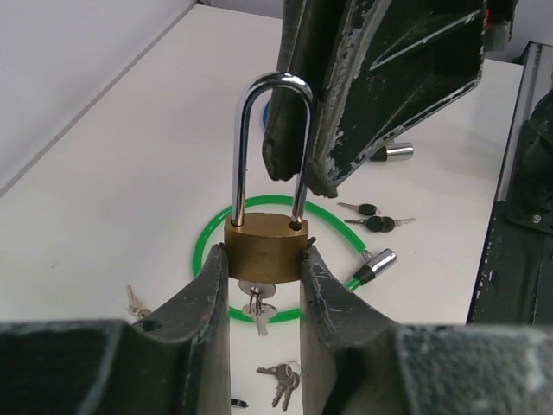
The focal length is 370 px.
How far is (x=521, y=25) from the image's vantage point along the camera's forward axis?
67.9 cm

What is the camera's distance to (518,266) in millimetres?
460

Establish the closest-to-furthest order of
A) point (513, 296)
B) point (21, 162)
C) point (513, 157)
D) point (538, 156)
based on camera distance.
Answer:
point (513, 296) → point (538, 156) → point (513, 157) → point (21, 162)

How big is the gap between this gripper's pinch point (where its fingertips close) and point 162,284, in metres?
0.39

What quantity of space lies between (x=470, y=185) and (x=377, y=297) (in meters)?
0.22

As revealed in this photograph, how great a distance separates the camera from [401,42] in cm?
12.0

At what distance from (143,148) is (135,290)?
258 mm

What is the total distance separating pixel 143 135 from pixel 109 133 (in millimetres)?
67

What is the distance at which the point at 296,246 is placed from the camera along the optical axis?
0.448 feet

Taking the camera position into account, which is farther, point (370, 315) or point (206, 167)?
point (206, 167)

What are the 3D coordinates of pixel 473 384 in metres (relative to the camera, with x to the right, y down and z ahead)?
(0.017, 0.015, 0.031)

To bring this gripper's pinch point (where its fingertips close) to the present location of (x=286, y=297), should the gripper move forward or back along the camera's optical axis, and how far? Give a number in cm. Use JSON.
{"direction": "forward", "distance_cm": 31.7}

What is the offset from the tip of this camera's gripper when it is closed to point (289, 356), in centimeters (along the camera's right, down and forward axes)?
(1.7, 15.5, 28.0)

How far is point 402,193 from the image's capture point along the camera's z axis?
1.761ft

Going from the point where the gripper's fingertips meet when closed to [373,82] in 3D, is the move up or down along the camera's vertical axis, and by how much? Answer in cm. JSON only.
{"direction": "up", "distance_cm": 5.7}

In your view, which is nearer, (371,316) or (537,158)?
(371,316)

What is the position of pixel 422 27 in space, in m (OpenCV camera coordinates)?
(0.049, -0.060, 0.125)

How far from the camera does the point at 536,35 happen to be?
0.68 m

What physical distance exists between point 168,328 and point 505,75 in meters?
0.76

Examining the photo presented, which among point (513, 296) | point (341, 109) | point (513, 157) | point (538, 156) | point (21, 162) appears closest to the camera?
point (341, 109)

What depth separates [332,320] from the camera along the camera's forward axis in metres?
0.08

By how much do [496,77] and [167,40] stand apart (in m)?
0.66

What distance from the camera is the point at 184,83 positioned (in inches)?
28.41

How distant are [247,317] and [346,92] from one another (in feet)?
1.26

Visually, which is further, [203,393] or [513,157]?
[513,157]

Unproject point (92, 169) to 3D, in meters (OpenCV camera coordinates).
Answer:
(-0.309, -0.063, 0.618)

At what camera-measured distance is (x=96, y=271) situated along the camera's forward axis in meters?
0.51
